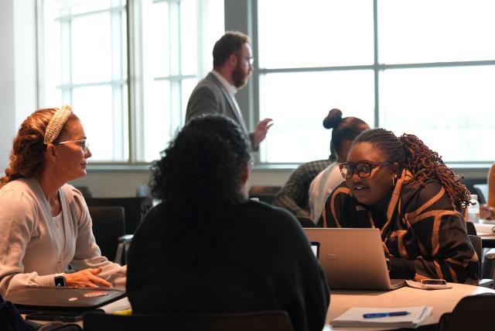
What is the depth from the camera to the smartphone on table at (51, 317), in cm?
317.4
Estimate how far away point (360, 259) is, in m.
3.763
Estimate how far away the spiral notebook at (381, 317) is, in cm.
311.9
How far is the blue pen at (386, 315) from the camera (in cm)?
317.1
